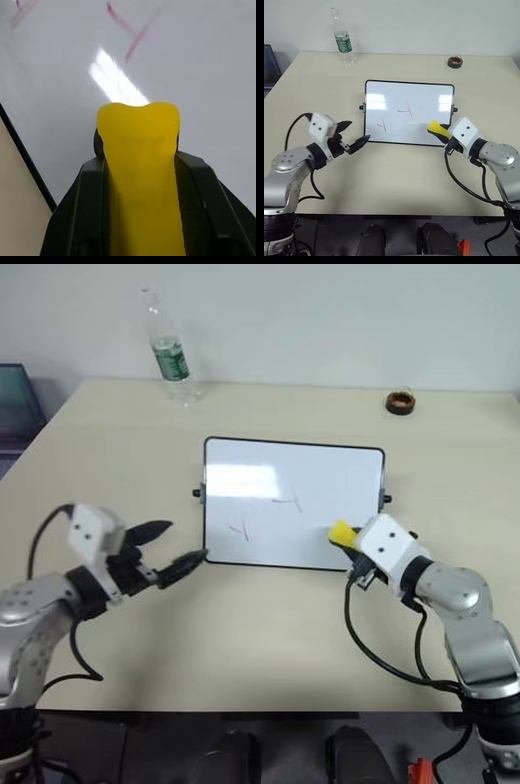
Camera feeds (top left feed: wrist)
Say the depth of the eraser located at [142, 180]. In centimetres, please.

9.0 centimetres

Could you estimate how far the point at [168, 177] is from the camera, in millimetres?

91 millimetres

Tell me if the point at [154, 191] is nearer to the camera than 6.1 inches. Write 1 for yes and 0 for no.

1

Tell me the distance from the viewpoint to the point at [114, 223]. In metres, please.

0.083 metres

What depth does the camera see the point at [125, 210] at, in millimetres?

85 millimetres

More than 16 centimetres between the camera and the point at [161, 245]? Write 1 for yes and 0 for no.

0

